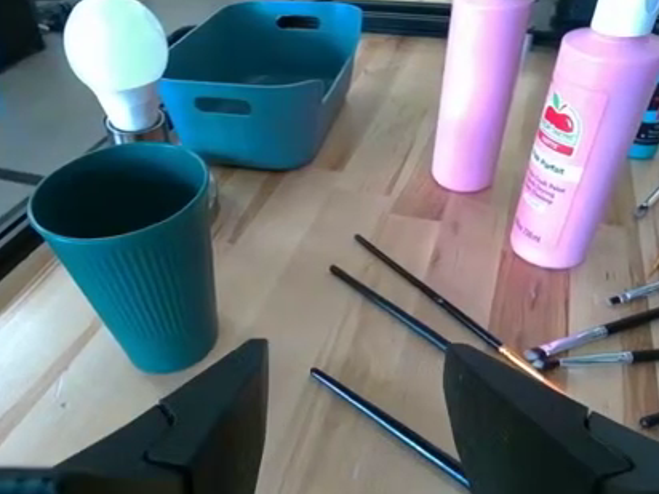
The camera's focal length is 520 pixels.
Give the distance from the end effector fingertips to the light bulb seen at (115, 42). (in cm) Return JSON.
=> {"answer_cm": 26.8}
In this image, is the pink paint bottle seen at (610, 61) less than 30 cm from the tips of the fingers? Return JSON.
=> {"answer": true}
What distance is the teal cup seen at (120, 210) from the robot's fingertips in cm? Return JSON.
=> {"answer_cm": 21.2}
